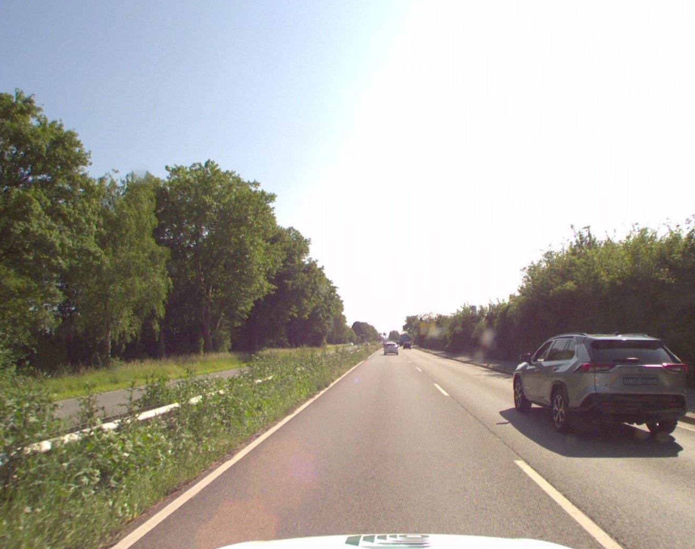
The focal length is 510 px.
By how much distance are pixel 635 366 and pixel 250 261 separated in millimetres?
39147

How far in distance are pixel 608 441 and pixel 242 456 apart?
536 cm

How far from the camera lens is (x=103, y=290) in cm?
2917

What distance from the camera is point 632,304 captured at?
691 inches

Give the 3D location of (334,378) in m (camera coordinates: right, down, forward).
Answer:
(-0.45, 4.02, 19.77)

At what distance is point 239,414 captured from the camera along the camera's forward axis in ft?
26.5

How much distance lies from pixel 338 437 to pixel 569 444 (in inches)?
138

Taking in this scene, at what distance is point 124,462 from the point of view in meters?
4.87

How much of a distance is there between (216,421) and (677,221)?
16.9 meters

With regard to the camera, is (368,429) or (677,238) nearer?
(368,429)

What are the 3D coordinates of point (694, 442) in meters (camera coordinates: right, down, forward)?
(5.17, 2.44, 7.07)

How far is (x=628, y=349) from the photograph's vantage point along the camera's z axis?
271 inches

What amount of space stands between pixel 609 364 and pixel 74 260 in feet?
75.5

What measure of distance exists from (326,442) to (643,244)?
15037 millimetres

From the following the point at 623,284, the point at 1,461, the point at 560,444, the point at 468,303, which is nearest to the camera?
the point at 1,461

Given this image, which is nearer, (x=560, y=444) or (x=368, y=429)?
(x=560, y=444)

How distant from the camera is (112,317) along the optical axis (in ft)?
99.7

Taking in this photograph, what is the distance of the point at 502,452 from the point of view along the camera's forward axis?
6556 mm

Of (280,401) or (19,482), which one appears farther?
(280,401)

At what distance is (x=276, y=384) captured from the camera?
462 inches

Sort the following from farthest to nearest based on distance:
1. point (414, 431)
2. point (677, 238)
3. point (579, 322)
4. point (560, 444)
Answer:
point (579, 322) > point (677, 238) > point (414, 431) > point (560, 444)

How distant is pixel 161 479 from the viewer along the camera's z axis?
17.1 feet

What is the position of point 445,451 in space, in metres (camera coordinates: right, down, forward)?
(1.36, 2.40, 6.79)
